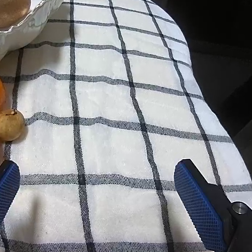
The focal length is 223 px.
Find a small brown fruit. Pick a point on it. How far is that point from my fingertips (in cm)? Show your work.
Where the fingertips would meet: pixel (98, 161), depth ≈ 12.9 cm
Small brown fruit: pixel (9, 125), depth ≈ 16.2 cm
Ahead = object depth - fingertip depth = 16.2 - 12.9 = 3.3 cm
Right of the fingertips ≈ -6.9 cm
Down from the fingertips ≈ -1.8 cm
Distance = √(ahead² + right² + down²) = √(3.3² + (-6.9)² + (-1.8)²) = 7.9 cm
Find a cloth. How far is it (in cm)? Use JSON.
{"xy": [111, 105], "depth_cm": 20.7}
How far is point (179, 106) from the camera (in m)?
0.21
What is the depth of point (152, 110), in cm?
20.8
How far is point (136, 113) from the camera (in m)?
0.20
